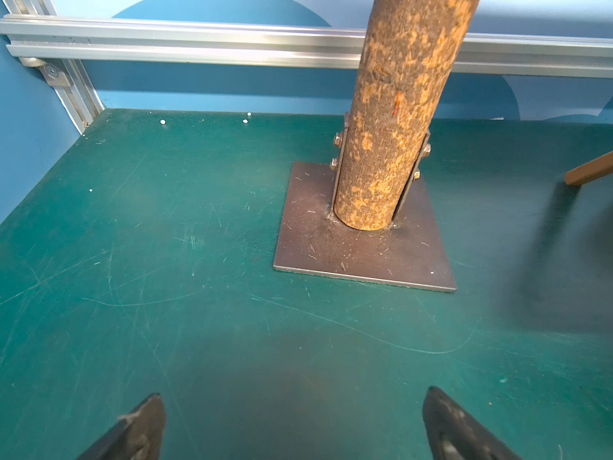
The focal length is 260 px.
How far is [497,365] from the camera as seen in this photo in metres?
0.168

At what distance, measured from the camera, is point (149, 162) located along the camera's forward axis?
0.274 meters

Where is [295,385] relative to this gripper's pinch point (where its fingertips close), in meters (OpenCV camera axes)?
(-0.001, 0.030, 0.057)

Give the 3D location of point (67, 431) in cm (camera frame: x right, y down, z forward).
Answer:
(-12.9, 10.1, 12.3)

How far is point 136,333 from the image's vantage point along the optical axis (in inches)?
6.24

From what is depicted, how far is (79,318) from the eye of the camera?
0.533 feet

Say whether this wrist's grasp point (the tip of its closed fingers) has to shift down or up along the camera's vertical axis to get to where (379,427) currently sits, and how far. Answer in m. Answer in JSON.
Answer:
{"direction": "down", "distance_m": 0.046}

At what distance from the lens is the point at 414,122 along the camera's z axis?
0.162 m

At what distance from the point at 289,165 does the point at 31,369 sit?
251 mm

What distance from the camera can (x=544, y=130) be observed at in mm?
387

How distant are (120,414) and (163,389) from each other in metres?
0.024

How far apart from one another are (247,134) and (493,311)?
11.65 inches

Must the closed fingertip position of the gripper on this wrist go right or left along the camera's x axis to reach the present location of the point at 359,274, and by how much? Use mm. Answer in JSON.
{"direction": "right", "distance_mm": 46}

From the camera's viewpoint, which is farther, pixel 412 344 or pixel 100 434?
pixel 412 344

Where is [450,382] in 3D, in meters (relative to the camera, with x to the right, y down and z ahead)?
(0.088, 0.088, 0.158)

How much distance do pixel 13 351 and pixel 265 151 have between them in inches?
10.12

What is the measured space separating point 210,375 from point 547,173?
40.0 centimetres

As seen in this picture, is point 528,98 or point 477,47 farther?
point 528,98

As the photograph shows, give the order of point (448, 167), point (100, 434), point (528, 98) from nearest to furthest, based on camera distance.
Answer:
point (100, 434) < point (448, 167) < point (528, 98)

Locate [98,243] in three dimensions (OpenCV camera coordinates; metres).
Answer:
(-0.173, 0.010, 0.203)

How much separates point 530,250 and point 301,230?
7.91 inches

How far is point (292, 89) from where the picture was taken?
353 millimetres

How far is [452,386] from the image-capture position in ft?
0.515

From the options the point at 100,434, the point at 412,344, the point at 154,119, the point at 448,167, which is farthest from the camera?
the point at 154,119

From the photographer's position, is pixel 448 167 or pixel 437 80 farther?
pixel 448 167

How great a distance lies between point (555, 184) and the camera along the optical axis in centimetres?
30.5

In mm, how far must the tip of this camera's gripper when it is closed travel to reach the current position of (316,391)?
66
